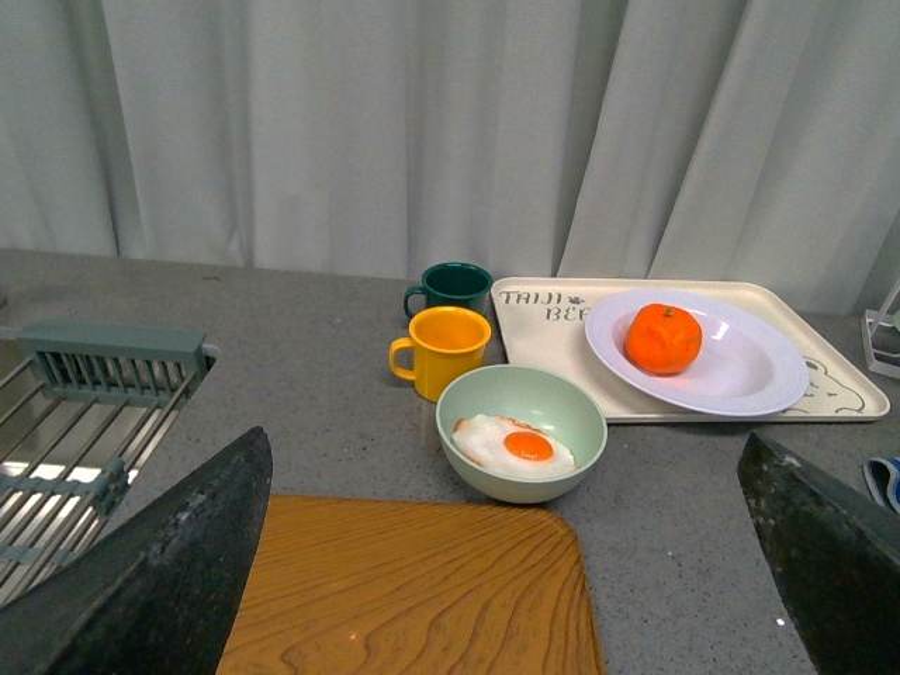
Which way should I jog the tool to line it up with the green bowl @ (536, 397), left or right?
[A] left
[B] right
-> [B]
How far across, left or right, is the wooden board @ (363, 587) from the jaws?
[A] left 7 centimeters
[B] right 7 centimeters
-> [A]
how much further forward from the gripper tips to the green bowl @ (536, 397)
[A] 34 centimeters
[B] 55 centimeters
[C] 12 centimeters
[D] 20 centimeters
-> [A]
How far forward of the tool tip is the wooden board @ (363, 587), along the tool axis?
[A] 16 centimeters
[B] 10 centimeters
-> [A]
Which vertical adjustment, up or down in the camera picture, aims the jaws straight at the wooden board @ (363, 587)?
[A] up
[B] down
-> [B]
